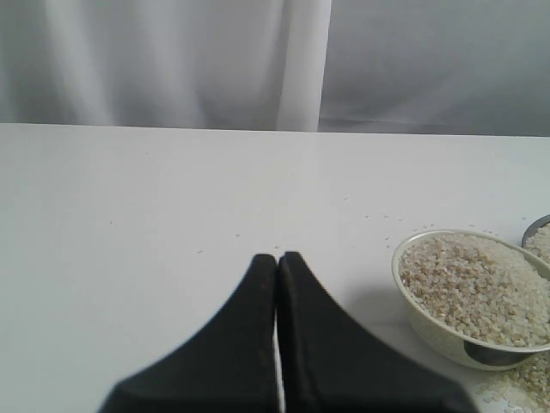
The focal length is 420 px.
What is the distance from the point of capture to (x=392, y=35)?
0.663 m

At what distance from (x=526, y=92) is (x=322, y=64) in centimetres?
36.9

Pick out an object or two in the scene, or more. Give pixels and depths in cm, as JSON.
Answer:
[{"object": "bowl", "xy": [406, 288], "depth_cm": 31.1}]

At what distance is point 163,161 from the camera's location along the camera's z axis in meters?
0.566

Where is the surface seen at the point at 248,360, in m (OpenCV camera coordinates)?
(-0.004, 0.027, 0.065)

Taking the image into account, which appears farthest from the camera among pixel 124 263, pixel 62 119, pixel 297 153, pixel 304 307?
pixel 62 119

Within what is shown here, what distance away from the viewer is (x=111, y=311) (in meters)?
0.350

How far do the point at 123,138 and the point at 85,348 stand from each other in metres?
0.364

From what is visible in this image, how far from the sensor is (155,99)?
0.693 metres

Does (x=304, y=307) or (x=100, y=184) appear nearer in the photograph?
(x=304, y=307)

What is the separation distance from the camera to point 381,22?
2.126 feet

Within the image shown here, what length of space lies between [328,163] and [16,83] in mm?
510

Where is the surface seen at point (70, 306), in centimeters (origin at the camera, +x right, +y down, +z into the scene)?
(-16.9, 9.9, 35.5)

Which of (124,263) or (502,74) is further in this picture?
(502,74)

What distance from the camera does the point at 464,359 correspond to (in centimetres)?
28.5

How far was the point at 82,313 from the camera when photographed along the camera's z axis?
1.144 ft

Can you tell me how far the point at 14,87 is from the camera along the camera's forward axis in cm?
68.0

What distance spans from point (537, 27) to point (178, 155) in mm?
590
